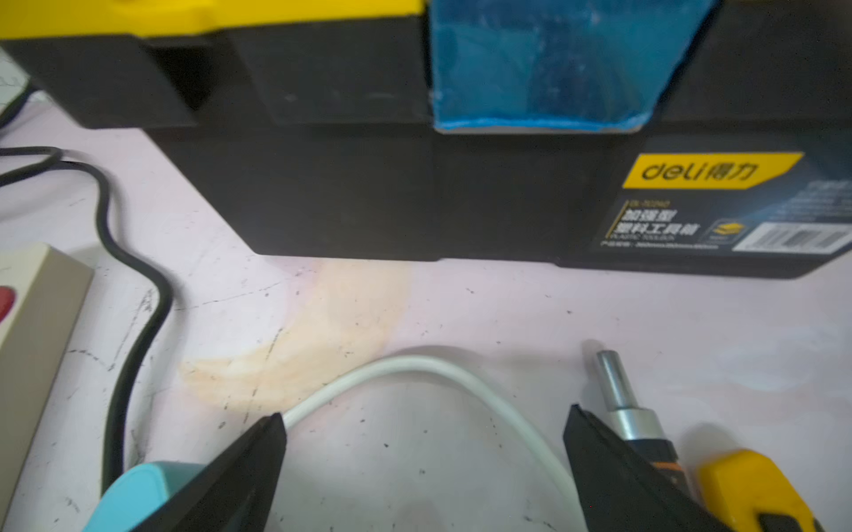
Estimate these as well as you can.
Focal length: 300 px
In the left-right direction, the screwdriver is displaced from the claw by 8cm right.
